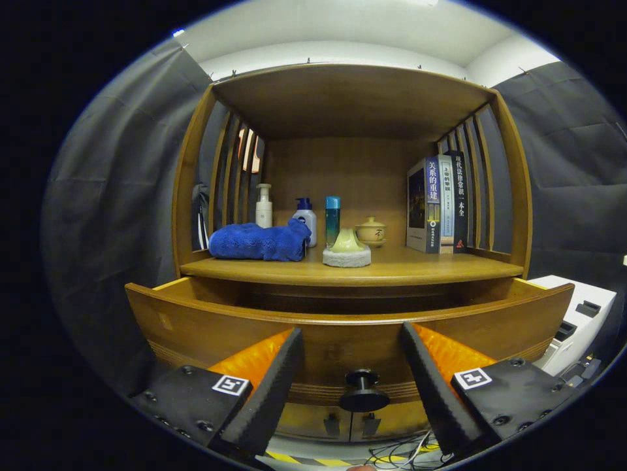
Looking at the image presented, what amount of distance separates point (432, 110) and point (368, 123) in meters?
0.19

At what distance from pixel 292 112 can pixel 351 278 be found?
0.48 metres

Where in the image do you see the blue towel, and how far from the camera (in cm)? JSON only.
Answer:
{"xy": [256, 241], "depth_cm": 36.1}

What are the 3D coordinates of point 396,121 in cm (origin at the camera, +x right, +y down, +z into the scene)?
(20.8, -36.2, 47.3)

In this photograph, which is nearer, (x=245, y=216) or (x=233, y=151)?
(x=233, y=151)

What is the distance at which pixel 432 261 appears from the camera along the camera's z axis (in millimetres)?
332

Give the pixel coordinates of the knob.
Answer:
(362,390)

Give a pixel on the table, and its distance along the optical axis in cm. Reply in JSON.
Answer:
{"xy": [422, 267], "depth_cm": 29.7}

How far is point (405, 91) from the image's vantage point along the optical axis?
0.32 metres

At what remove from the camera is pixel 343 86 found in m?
0.33

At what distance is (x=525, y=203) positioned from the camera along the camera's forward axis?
0.20 metres

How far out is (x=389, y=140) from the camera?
596 mm

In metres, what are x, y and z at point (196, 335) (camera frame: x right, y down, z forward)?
(-0.132, 0.118, 0.179)

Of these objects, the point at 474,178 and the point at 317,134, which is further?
the point at 317,134

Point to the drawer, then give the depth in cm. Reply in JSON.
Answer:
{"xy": [351, 327], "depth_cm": 15.2}

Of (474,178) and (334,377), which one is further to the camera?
(474,178)

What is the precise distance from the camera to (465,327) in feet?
0.45

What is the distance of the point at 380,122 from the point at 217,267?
555 mm

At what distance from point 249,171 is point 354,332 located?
569 mm

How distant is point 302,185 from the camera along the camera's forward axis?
0.66 meters

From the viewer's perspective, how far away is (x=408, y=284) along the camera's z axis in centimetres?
25.0
